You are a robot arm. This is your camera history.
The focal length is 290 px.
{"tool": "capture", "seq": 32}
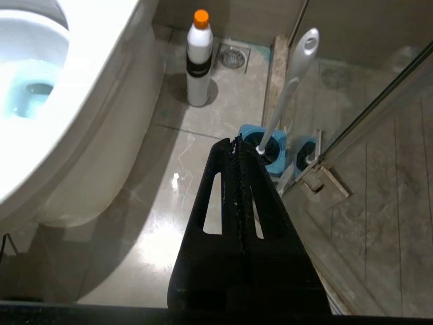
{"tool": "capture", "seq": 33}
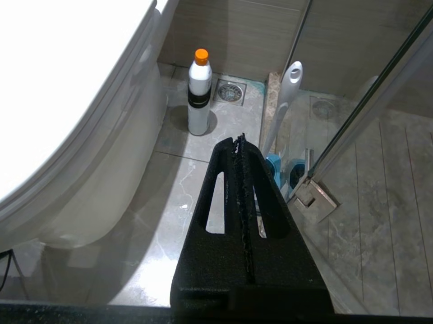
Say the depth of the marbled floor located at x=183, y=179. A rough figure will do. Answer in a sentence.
From where the picture was taken, the marbled floor located at x=183, y=179 is about 77 cm away.
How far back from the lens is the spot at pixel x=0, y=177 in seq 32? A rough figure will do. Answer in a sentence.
The spot at pixel x=0, y=177 in seq 32 has a depth from the camera of 29 cm.
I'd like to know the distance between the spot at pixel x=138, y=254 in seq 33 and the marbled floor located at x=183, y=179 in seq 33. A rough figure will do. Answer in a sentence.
Taking depth into account, the spot at pixel x=138, y=254 in seq 33 and the marbled floor located at x=183, y=179 in seq 33 are 22 cm apart.
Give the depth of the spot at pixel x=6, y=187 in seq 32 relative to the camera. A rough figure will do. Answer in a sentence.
The photo places the spot at pixel x=6, y=187 in seq 32 at a depth of 29 cm.
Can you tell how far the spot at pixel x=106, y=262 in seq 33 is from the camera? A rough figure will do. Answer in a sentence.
The camera is separated from the spot at pixel x=106, y=262 in seq 33 by 65 cm.
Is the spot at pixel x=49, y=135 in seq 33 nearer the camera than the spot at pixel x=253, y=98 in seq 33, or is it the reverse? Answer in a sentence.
Looking at the spot at pixel x=49, y=135 in seq 33 and the spot at pixel x=253, y=98 in seq 33, the camera sits closer to the spot at pixel x=49, y=135 in seq 33.
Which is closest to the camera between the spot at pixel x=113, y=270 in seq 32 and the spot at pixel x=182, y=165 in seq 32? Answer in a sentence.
Between the spot at pixel x=113, y=270 in seq 32 and the spot at pixel x=182, y=165 in seq 32, the lens is nearest to the spot at pixel x=113, y=270 in seq 32.
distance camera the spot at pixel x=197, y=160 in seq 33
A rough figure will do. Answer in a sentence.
The camera is separated from the spot at pixel x=197, y=160 in seq 33 by 80 cm.
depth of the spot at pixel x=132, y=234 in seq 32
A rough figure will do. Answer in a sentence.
The distance between the lens and the spot at pixel x=132, y=234 in seq 32 is 66 cm.
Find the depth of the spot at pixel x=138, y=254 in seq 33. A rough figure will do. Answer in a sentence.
Relative to the camera, the spot at pixel x=138, y=254 in seq 33 sits at a depth of 67 cm.
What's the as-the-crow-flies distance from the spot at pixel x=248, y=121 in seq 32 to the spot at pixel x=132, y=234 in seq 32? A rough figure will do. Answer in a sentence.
Going straight from the spot at pixel x=248, y=121 in seq 32 to the spot at pixel x=132, y=234 in seq 32 covers 42 cm.
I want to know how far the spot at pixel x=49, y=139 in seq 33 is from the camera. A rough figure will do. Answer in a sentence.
Along the camera's viewing axis, the spot at pixel x=49, y=139 in seq 33 is 32 cm out.
